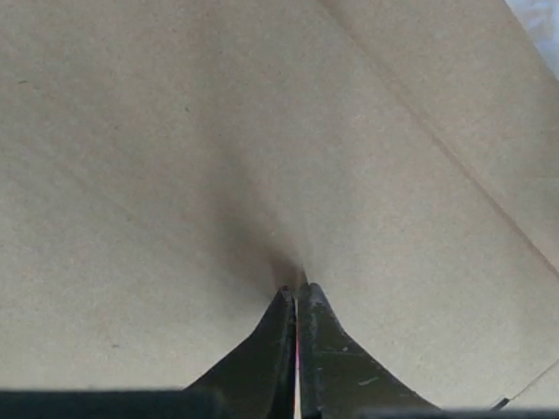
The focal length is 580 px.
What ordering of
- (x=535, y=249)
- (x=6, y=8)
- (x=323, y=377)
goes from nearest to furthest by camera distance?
(x=323, y=377) → (x=6, y=8) → (x=535, y=249)

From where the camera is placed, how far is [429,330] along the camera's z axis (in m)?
0.171

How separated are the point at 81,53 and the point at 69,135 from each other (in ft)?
0.058

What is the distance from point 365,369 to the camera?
91 millimetres

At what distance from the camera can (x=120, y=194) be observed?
0.436ft

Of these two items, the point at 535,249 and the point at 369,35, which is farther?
the point at 535,249

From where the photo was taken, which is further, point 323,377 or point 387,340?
point 387,340

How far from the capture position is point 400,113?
0.138 meters

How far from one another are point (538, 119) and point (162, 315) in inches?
4.27

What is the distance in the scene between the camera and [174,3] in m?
0.117

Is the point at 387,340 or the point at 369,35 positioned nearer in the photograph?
the point at 369,35

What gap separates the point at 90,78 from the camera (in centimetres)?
12.1

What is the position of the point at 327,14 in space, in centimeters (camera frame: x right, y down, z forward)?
(1.0, -4.2, 12.4)

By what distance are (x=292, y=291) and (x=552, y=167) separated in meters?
0.077

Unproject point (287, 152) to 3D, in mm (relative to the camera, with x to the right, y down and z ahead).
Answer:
(2, -13, 137)

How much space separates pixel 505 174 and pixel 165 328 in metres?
0.098

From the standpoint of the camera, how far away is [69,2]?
0.113m

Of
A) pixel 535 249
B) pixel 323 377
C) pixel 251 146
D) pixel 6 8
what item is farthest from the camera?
pixel 535 249

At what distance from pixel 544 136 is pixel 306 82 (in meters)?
0.067

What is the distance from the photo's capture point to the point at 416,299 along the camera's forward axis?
165mm

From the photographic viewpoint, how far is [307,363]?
9.5 cm

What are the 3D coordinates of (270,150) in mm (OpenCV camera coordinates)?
(-2, -14, 135)

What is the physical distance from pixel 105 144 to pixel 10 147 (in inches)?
0.76
